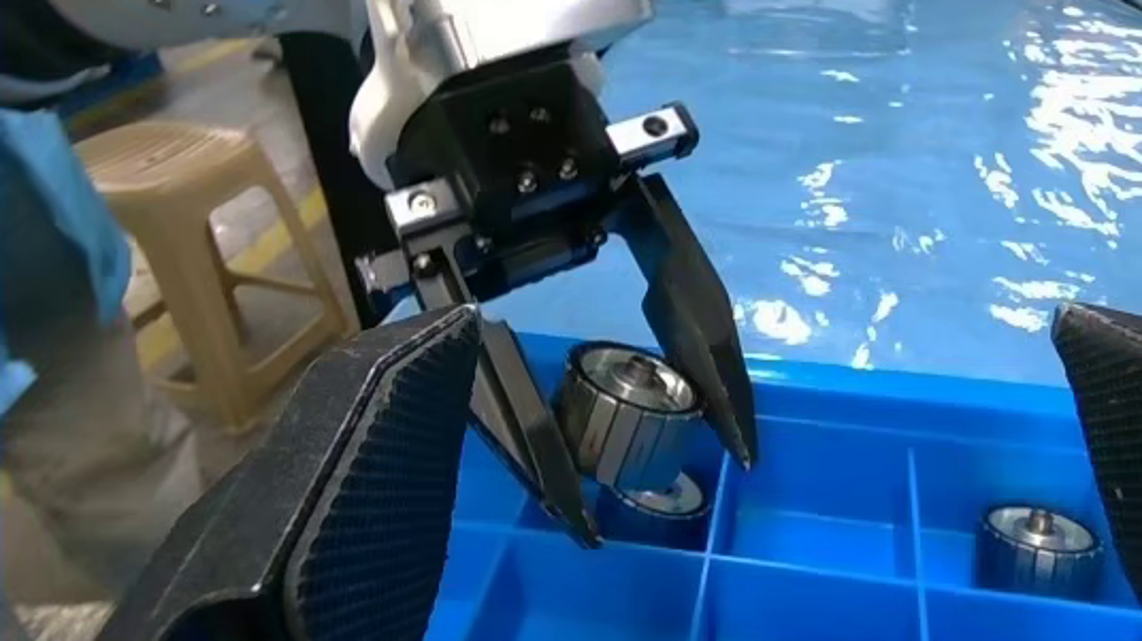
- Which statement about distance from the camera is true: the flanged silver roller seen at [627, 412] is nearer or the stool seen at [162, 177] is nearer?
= the flanged silver roller is nearer
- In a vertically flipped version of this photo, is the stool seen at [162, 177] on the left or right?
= left
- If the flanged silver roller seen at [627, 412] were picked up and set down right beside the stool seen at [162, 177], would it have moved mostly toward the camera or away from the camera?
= away from the camera
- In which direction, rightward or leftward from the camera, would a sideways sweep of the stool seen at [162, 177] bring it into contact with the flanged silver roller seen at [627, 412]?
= rightward
